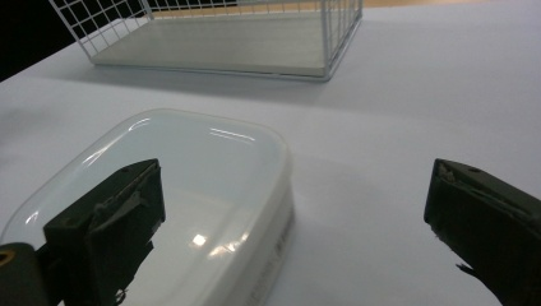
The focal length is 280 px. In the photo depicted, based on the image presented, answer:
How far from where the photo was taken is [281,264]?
166 millimetres

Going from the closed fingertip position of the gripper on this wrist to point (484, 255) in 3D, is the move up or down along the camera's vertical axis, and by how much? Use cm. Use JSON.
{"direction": "down", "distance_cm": 2.0}

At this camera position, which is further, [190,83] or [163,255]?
[190,83]

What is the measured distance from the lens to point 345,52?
0.33 meters

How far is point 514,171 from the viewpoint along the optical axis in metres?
0.18

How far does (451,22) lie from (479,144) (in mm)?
213

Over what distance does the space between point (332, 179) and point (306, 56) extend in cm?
16.5

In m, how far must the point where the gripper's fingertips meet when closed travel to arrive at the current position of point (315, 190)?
0.09

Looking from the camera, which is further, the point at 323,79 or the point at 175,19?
the point at 175,19

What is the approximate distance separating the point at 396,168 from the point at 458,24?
24.5 cm

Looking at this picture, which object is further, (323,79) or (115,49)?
(115,49)

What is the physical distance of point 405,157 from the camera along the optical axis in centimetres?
20.5

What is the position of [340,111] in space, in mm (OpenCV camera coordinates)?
(64, -38, 255)

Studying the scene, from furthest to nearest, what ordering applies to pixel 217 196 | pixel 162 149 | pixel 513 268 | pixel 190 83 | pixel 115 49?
pixel 115 49 → pixel 190 83 → pixel 162 149 → pixel 217 196 → pixel 513 268

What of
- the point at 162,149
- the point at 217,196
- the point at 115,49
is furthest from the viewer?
the point at 115,49

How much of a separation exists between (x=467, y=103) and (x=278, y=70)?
0.18 m

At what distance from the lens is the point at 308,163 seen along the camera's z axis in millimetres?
218

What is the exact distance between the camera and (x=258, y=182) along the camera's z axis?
8.39 inches

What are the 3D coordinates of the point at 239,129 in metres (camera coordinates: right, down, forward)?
(-0.029, -0.022, 0.263)

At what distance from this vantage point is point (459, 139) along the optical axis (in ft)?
0.68

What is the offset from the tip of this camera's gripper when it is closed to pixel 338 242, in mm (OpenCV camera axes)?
(33, 48, 56)

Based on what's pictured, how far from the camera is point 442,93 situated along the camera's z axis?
0.807 ft

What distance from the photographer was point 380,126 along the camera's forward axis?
0.758 ft

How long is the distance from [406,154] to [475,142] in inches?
1.97

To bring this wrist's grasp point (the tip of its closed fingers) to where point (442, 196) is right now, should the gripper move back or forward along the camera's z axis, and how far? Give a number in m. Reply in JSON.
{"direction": "back", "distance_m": 0.031}

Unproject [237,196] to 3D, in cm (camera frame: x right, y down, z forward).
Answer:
(-2.4, 3.3, 20.8)

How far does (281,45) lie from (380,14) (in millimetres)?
159
